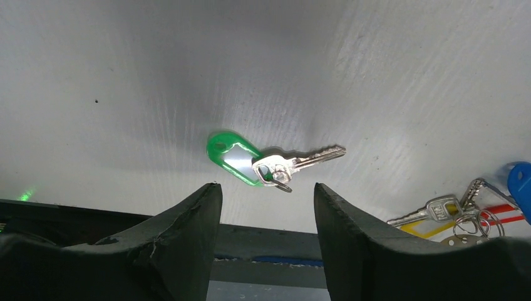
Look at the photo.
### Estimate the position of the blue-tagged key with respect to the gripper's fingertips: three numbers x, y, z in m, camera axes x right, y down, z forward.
[0.146, -0.003, 0.006]

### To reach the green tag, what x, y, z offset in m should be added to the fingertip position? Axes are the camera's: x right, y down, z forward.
[-0.019, -0.019, 0.001]

